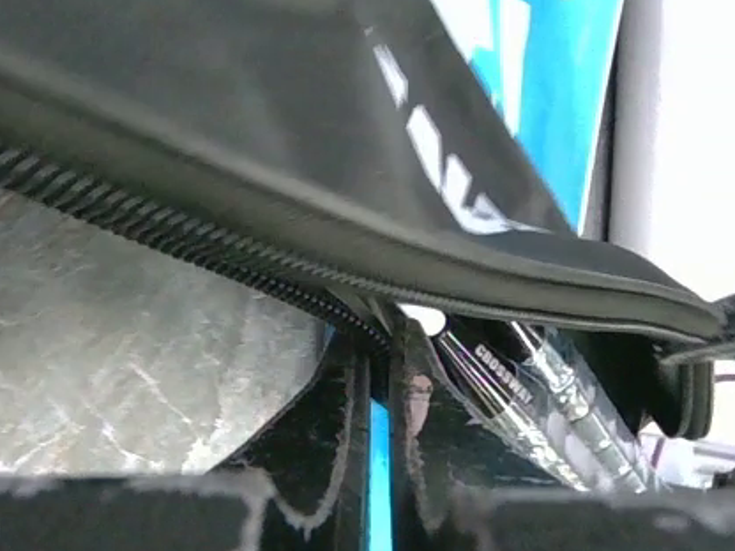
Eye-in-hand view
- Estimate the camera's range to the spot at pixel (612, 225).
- Roughly 493 millimeters
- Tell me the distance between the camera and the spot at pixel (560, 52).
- Roughly 338 millimeters
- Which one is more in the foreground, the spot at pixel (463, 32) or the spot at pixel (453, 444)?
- The spot at pixel (453, 444)
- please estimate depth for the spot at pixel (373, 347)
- Roughly 125 millimeters
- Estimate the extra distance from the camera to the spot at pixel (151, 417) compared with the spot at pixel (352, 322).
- Roughly 49 millimeters
